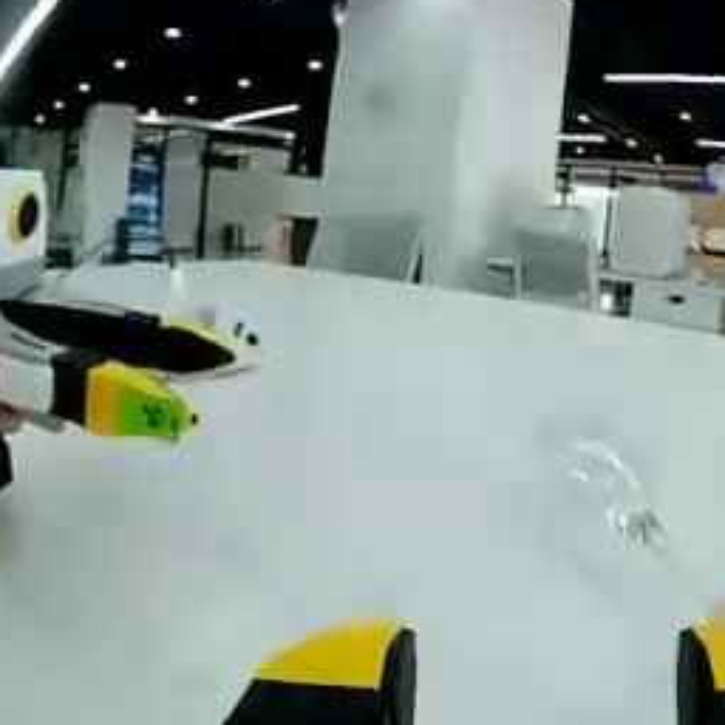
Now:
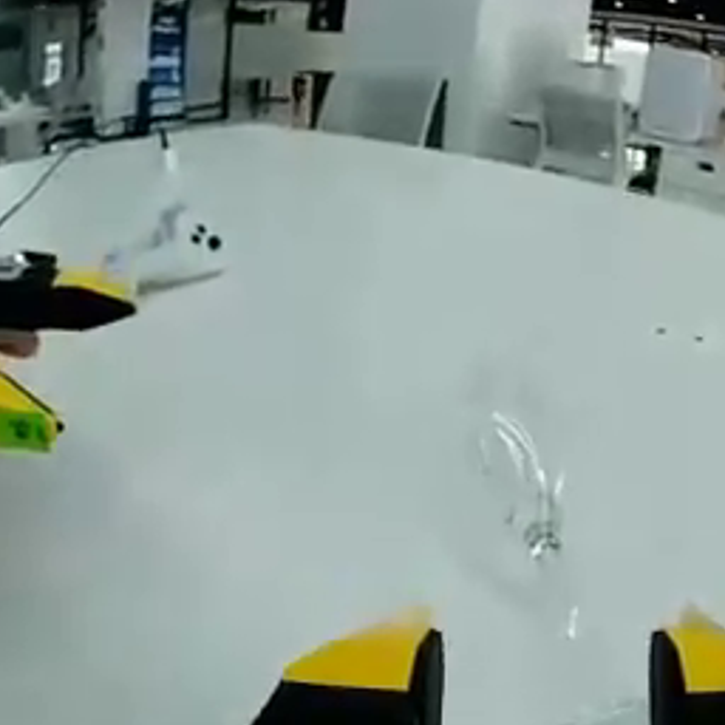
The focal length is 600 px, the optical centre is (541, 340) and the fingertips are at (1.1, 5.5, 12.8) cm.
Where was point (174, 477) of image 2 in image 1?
[225, 522]
